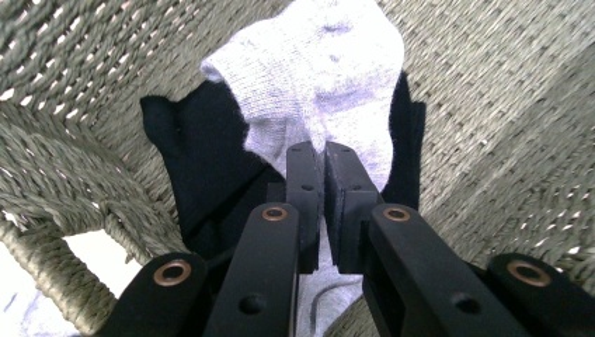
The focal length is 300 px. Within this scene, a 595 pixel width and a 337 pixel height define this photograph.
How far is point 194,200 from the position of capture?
0.183m

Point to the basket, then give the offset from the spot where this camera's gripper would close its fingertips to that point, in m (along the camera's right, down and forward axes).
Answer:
[491, 106], offset (0.120, -0.048, 0.089)

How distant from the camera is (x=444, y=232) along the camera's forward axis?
0.197 m

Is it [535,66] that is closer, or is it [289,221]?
[289,221]

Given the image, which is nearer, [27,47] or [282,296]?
[282,296]

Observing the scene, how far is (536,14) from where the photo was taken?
0.668 ft

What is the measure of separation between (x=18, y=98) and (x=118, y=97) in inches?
2.39

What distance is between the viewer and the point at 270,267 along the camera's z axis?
5.9 centimetres

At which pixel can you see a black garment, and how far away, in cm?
(204, 162), 18.9 cm

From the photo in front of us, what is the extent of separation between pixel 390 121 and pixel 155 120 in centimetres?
14.6

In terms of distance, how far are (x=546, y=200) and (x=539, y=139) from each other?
4.1cm

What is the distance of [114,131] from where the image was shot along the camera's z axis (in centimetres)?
21.2

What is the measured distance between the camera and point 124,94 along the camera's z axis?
0.704 ft

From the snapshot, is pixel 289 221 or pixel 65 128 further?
pixel 65 128

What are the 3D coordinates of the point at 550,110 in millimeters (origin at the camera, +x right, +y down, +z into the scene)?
(168, -38, 199)

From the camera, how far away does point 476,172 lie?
0.199 metres

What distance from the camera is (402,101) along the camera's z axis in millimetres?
187

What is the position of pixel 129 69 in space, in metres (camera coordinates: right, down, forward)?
(-0.112, -0.066, 0.203)

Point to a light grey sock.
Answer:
(323, 77)

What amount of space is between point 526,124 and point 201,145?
0.213 meters
